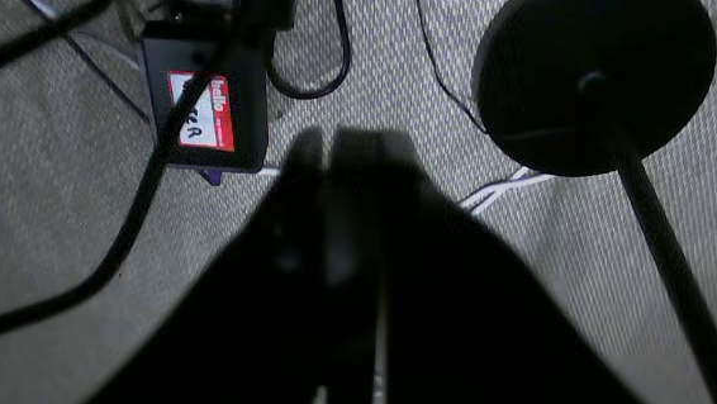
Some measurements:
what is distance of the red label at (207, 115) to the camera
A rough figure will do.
~63 cm
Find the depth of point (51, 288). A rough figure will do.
~90 cm
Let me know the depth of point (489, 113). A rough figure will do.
~67 cm
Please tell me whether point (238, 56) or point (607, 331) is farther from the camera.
point (607, 331)
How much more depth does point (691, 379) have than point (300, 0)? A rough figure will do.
~37 cm
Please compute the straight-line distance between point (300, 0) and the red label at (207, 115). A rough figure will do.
~13 cm
